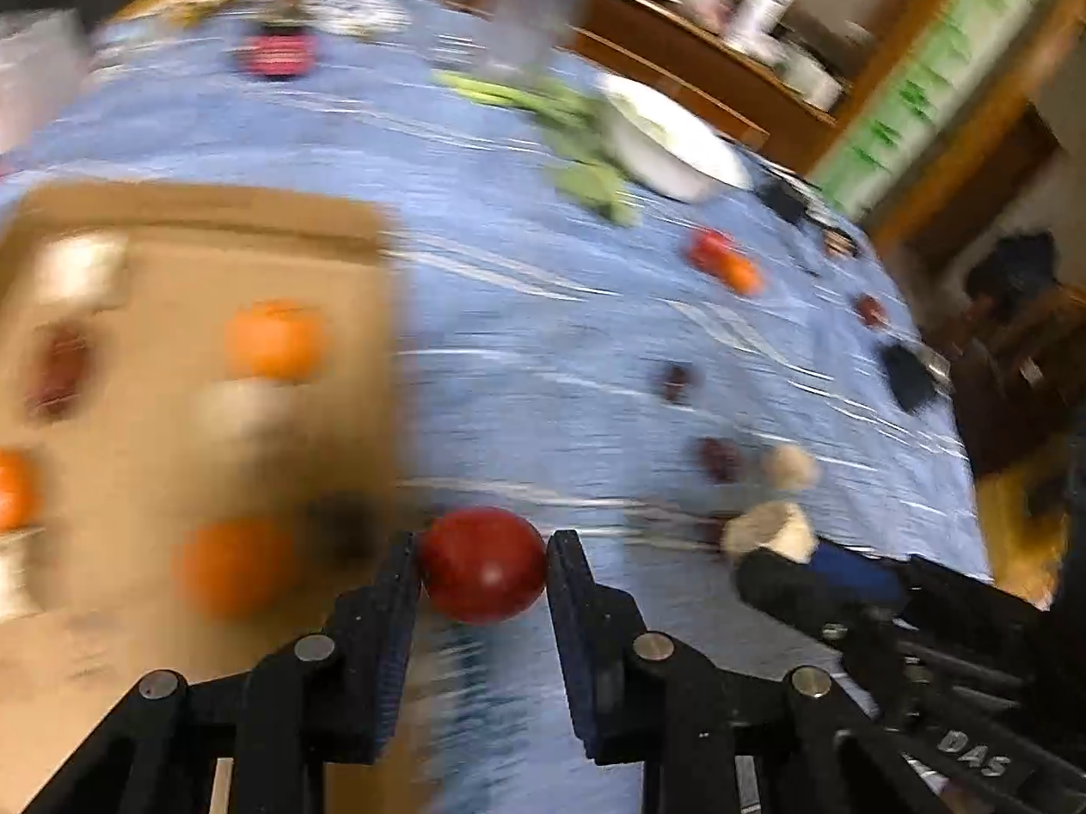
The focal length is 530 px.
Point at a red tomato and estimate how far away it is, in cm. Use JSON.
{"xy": [482, 563], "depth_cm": 11.6}
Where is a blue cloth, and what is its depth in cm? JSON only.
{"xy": [573, 345], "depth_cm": 28.4}
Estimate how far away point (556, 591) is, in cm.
10.3
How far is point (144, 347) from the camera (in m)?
0.199
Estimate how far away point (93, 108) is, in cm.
25.6
